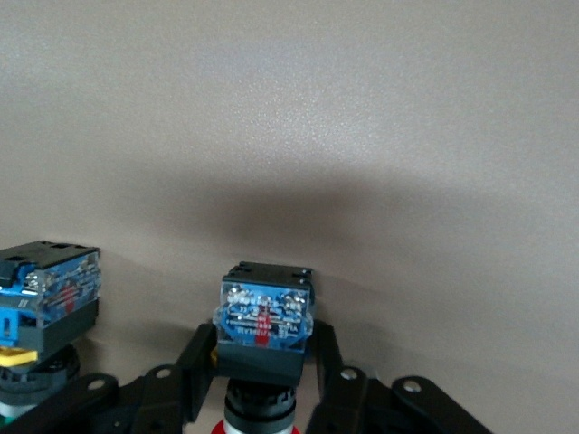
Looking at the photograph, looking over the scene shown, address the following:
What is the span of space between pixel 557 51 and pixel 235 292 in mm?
152

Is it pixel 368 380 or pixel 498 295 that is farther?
pixel 498 295

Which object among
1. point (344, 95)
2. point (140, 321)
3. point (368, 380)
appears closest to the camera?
point (368, 380)

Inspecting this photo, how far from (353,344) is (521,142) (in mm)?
109

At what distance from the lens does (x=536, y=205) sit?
0.141 metres

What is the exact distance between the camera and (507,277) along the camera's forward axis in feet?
0.478

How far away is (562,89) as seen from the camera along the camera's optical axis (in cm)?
13.4

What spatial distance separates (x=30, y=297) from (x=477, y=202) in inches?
7.00

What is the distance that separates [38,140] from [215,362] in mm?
125

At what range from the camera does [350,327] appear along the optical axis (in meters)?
0.155

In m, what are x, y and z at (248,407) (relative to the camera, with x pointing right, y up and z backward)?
(-0.016, -0.071, -0.131)

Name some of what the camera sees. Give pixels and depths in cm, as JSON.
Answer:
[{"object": "red button", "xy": [265, 312], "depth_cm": 12.9}]

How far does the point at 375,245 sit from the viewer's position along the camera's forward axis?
0.149m

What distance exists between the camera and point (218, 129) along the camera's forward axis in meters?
0.147

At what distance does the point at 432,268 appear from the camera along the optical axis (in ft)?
0.485

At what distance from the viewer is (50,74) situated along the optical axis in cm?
15.0

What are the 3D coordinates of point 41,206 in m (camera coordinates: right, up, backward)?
(-0.115, 0.005, -0.159)
